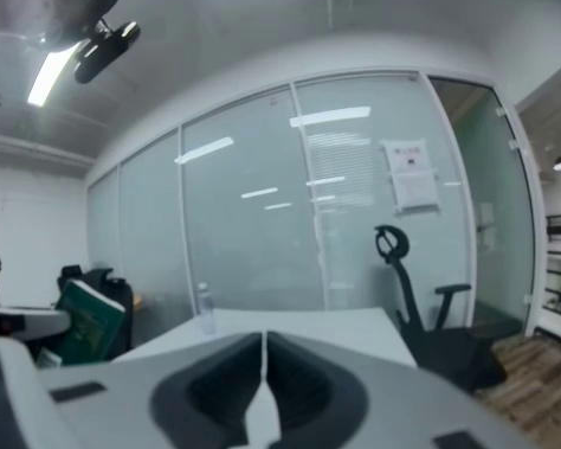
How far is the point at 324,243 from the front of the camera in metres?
1.148

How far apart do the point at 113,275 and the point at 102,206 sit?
100.5 cm

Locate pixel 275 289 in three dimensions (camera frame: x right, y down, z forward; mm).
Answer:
(-33, 458, 1196)

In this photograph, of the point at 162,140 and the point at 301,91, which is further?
the point at 162,140

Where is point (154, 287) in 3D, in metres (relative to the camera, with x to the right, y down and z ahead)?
(-1.278, 0.613, 1.467)

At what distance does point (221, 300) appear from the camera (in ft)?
4.208

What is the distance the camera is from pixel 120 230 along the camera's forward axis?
1.665m

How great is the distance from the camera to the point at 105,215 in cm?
178.1

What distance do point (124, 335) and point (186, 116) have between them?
75.60 inches

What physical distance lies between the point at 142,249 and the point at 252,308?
4.416 feet

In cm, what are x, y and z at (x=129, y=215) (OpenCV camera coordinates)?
(-170.7, -15.9, 163.2)

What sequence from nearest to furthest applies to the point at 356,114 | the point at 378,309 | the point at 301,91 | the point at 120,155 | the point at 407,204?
the point at 378,309 < the point at 407,204 < the point at 356,114 < the point at 301,91 < the point at 120,155

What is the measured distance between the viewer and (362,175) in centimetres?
113.3

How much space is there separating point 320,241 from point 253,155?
79.7 cm

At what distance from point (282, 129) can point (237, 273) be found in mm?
1131

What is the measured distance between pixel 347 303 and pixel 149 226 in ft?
6.233

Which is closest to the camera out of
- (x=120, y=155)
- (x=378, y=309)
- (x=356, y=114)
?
(x=378, y=309)

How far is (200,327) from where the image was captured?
2.404ft

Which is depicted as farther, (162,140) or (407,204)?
(162,140)

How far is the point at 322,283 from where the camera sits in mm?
1125

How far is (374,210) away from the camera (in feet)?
3.604

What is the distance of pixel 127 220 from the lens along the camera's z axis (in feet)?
5.370

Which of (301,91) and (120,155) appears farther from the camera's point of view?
(120,155)
